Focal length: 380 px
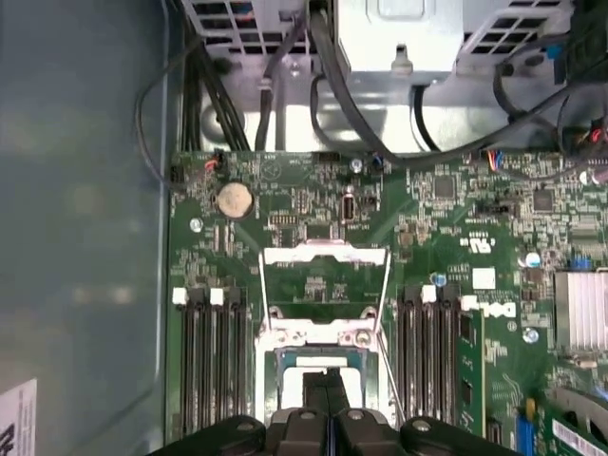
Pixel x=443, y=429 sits 0.103 metres from the camera.
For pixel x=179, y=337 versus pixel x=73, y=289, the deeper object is pixel x=179, y=337.
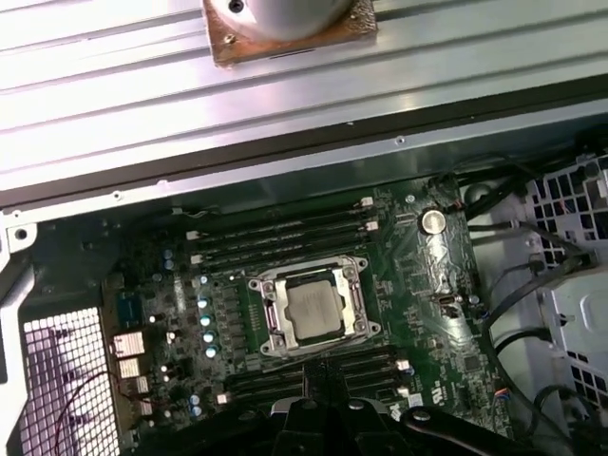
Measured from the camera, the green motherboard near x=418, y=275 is 0.322 metres away.
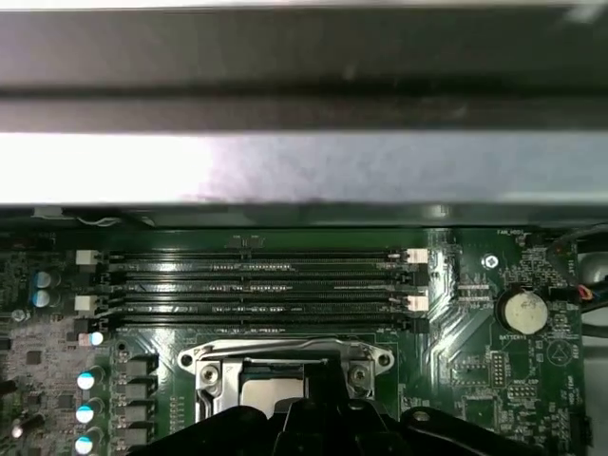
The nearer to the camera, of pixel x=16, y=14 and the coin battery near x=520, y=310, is pixel x=16, y=14.
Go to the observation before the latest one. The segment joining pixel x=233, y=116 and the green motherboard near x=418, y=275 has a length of 0.222 metres.
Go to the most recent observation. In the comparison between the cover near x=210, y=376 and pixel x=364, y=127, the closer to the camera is pixel x=364, y=127.
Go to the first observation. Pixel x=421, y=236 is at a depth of 0.220 metres.
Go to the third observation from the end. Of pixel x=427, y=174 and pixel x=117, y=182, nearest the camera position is pixel x=117, y=182.
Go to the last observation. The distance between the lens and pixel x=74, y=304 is 0.181 metres.
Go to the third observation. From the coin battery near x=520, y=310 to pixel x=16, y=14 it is 0.198 metres.
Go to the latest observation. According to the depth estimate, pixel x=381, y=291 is 0.178 metres from the camera.
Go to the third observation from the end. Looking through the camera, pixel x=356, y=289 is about 0.219 metres away.
